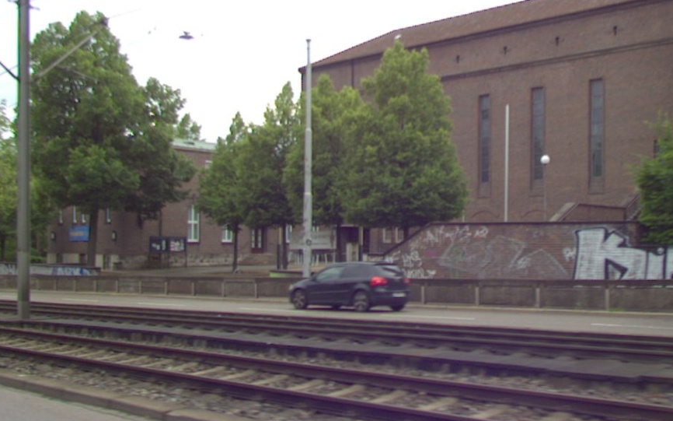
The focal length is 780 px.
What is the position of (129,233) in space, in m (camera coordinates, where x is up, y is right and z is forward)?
(-1.53, -13.99, 53.81)

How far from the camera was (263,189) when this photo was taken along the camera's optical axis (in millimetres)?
44245

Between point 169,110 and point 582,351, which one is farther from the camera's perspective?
point 169,110

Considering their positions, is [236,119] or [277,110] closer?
[277,110]

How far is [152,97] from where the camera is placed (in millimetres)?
50273

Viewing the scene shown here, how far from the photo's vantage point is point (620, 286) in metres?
19.8

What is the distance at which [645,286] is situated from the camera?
19.4 metres

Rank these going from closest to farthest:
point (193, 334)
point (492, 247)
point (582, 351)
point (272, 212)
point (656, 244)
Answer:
point (582, 351) < point (193, 334) < point (656, 244) < point (492, 247) < point (272, 212)

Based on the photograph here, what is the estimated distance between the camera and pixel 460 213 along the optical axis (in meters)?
37.5

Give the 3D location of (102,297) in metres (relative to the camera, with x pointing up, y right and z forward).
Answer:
(-4.17, -11.43, 38.97)

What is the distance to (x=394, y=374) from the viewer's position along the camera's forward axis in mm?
9964

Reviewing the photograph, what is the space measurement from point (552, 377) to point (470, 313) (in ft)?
50.0

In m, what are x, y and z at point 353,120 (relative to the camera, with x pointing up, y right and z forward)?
(4.37, 0.89, 38.90)

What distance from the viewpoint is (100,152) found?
161 ft

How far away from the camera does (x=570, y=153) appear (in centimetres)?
5133

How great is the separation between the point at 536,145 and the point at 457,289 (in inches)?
1265

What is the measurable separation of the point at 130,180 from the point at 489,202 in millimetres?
24944

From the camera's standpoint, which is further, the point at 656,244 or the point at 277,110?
the point at 277,110

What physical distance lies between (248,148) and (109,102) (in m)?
8.55

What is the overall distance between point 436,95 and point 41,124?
23.1 meters

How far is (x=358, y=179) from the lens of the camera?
38.4m

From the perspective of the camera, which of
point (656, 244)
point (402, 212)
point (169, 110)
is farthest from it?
point (169, 110)

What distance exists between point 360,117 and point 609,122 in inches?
694
